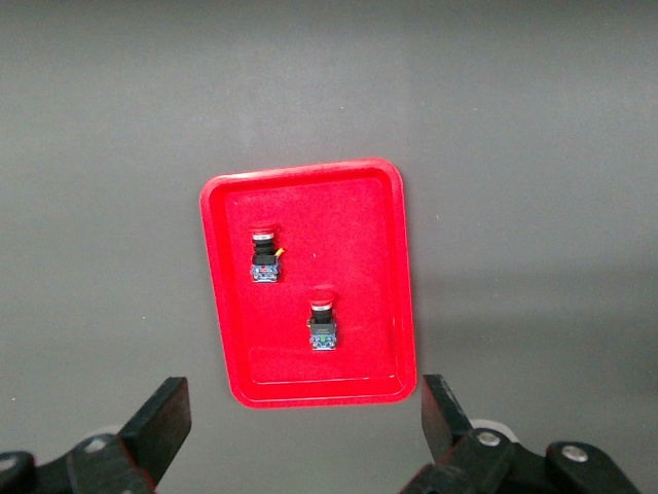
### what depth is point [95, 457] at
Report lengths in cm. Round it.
approx. 10 cm

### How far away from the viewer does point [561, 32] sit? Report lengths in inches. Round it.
approx. 19 in

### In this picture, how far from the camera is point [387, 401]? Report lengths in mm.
approx. 552 mm

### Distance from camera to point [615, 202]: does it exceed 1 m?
no

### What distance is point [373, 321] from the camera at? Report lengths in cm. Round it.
approx. 56 cm

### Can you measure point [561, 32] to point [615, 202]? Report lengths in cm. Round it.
approx. 22 cm

